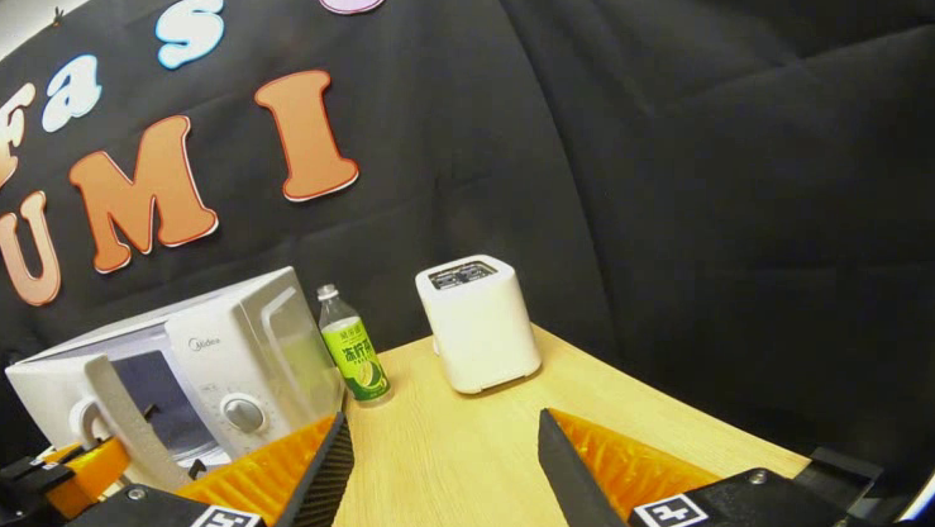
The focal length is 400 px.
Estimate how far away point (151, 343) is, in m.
0.34
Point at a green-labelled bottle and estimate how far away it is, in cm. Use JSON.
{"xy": [357, 349], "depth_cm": 55.2}
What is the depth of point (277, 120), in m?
0.77
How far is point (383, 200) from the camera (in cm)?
82.1
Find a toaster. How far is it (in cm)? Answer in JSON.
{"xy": [480, 321], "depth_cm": 48.1}
